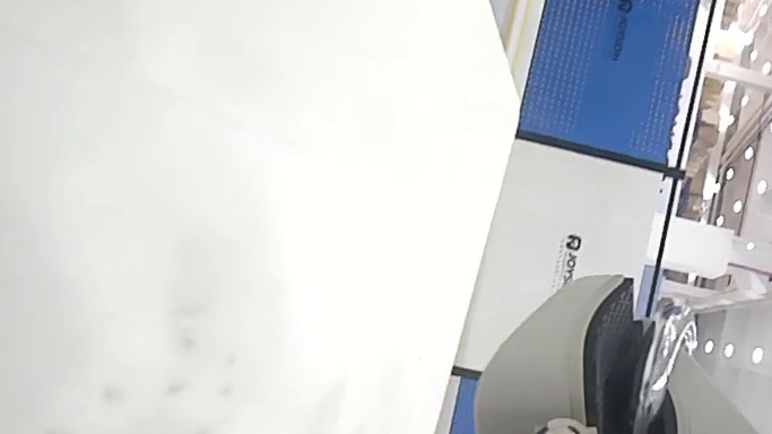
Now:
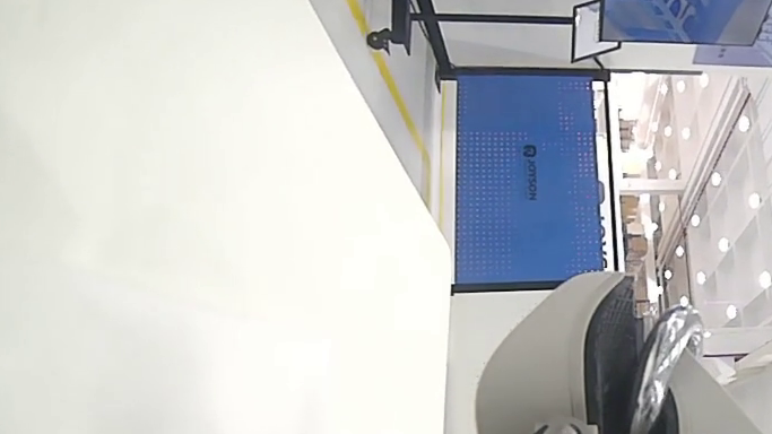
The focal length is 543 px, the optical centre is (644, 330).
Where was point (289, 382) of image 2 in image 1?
[339, 223]
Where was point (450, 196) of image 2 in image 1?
[531, 34]
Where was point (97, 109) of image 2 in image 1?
out of view
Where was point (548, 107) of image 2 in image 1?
out of view
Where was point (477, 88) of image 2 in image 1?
out of view
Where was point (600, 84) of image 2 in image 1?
out of view
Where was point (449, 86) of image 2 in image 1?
out of view
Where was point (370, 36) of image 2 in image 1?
out of view
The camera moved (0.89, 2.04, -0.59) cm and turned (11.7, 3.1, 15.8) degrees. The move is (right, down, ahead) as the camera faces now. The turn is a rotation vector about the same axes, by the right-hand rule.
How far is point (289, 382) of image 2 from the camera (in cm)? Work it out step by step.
Same point in image 1: (339, 223)
Lens distortion: too large to triangulate
Depth by eye ≈ 28.1 cm
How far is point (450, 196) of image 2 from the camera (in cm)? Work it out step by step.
Same point in image 1: (531, 34)
Lens distortion: small
Without the rotation = (531, 34) rotated by (-11.7, -3.1, -15.8) degrees = (453, 202)
Shift in y = 202 − 196 = 6 px, too small to triangulate
Depth by eye ≈ 326.5 cm
